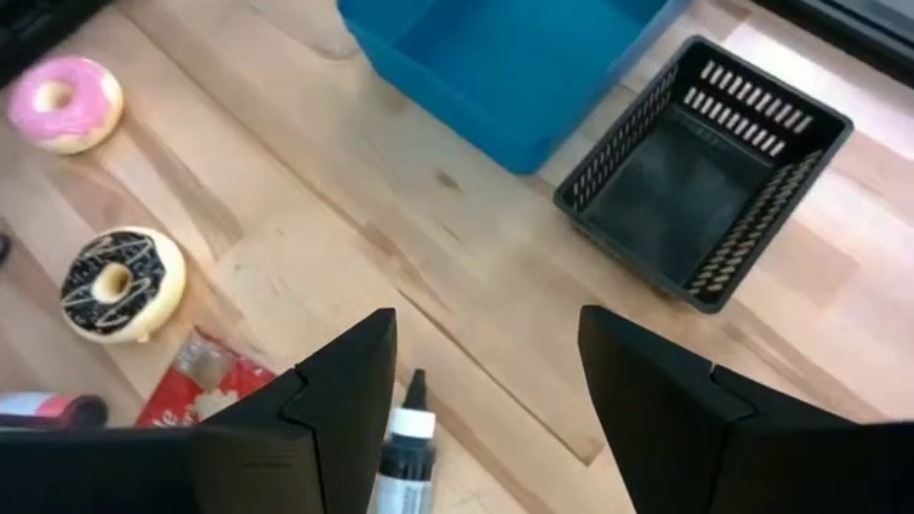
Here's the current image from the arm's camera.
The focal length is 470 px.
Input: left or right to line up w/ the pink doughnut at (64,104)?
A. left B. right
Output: A.
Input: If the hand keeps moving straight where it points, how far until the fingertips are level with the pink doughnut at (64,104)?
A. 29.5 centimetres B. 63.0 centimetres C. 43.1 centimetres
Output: A.
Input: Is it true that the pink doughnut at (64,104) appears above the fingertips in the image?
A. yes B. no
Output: A.
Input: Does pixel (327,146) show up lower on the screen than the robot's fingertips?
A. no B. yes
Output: A.
